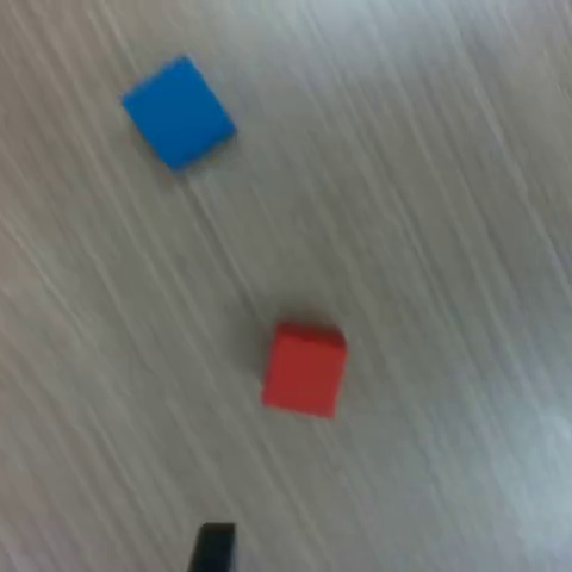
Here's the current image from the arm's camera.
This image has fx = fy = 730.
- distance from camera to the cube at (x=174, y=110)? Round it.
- 23 centimeters.
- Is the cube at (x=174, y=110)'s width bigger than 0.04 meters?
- No.
